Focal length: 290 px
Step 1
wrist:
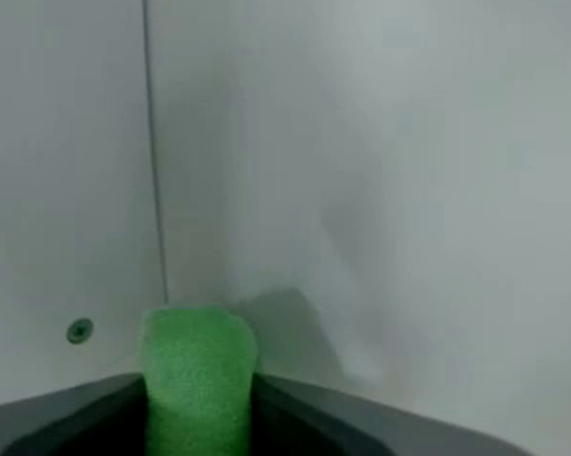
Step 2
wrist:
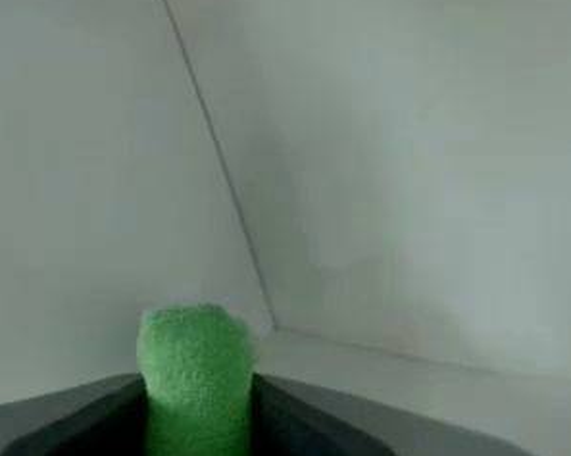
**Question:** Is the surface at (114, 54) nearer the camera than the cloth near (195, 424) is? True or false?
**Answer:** False.

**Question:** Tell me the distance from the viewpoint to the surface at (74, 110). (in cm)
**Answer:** From where the picture was taken, the surface at (74, 110) is about 11.3 centimeters away.

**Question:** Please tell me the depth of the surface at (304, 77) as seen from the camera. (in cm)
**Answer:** From the viewpoint of this photo, the surface at (304, 77) is 14.5 centimeters away.

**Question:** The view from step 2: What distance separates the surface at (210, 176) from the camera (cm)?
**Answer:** The picture puts the surface at (210, 176) at a depth of 18.8 centimeters.

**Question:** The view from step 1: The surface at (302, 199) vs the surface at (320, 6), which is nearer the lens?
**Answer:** Comparing the surface at (302, 199) and the surface at (320, 6), the smaller distance from the camera belongs to the surface at (320, 6).

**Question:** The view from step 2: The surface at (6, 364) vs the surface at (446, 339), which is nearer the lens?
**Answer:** From the camera's viewpoint, the closer of the surface at (6, 364) and the surface at (446, 339) is the surface at (6, 364).

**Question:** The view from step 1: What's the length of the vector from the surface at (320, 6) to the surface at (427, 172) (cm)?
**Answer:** Straight-line distance, the surface at (320, 6) to the surface at (427, 172): 5.8 centimeters.

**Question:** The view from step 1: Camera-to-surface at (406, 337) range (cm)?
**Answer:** The estimated depth of the surface at (406, 337) from the camera is 10.2 centimeters.

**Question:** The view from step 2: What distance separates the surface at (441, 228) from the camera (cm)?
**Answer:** Measured from the camera, the surface at (441, 228) is 14.4 centimeters away.

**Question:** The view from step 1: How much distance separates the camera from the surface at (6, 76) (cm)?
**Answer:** Seen from the camera, the surface at (6, 76) lies at a depth of 6.2 centimeters.

